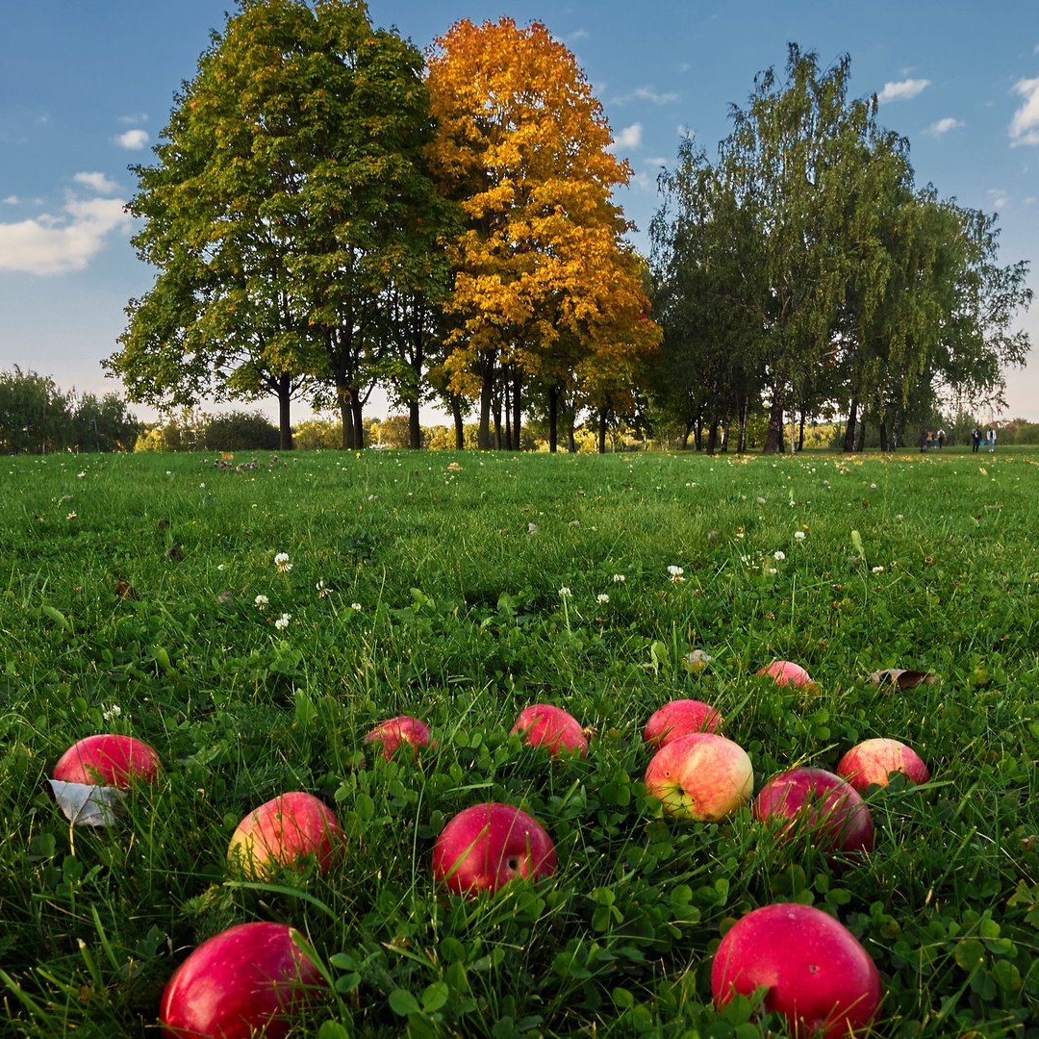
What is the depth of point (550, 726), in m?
0.567
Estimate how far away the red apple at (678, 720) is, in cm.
59.4
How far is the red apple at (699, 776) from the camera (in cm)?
49.8
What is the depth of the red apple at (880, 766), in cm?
55.2
